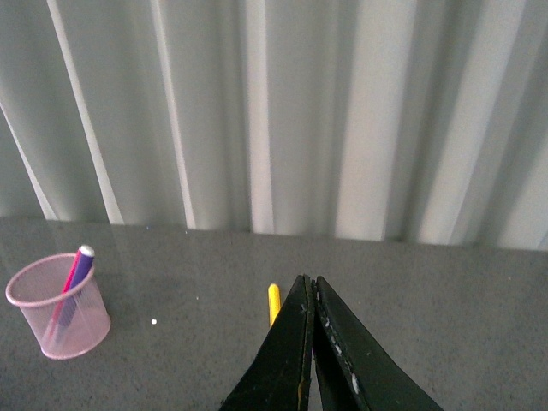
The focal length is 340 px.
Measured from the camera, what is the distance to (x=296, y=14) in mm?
469

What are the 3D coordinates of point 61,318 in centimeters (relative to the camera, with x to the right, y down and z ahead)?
(-23.7, 12.0, 37.5)

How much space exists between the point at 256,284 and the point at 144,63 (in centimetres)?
41.3

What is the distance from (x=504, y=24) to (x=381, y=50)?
0.507 feet

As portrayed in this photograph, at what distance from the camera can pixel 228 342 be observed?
42.9 centimetres

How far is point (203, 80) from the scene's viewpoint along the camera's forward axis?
0.538 meters

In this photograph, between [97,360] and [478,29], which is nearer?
[97,360]

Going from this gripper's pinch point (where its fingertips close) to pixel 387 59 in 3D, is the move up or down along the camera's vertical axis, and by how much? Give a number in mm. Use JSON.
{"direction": "up", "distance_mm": 232}

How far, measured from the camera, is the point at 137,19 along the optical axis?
532mm

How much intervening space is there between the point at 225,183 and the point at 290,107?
0.201m

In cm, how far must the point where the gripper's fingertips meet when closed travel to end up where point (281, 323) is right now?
2.5

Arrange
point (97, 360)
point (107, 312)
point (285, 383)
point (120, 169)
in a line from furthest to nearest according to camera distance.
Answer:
1. point (120, 169)
2. point (107, 312)
3. point (97, 360)
4. point (285, 383)

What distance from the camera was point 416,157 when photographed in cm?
59.4

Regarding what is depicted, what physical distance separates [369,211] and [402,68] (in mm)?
241

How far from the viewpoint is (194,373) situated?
392mm

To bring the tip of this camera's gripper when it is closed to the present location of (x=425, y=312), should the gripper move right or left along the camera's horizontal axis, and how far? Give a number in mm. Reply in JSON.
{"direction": "right", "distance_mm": 203}

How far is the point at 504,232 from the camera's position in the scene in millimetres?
631

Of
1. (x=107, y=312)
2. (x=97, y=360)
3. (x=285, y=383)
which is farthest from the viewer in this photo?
(x=107, y=312)

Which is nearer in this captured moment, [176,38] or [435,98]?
[176,38]

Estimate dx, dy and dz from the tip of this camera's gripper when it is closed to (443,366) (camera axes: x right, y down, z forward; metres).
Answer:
(0.192, 0.163, 0.298)

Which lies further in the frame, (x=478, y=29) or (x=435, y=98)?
(x=435, y=98)

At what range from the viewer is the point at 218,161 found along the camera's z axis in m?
0.622

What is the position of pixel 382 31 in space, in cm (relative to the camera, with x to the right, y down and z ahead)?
(14.6, -24.1, 45.6)

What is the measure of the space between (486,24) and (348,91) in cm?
19.4

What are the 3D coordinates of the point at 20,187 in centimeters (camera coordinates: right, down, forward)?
(-52.6, -4.7, 69.9)

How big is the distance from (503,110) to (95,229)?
0.745 metres

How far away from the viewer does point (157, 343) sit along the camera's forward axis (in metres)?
0.430
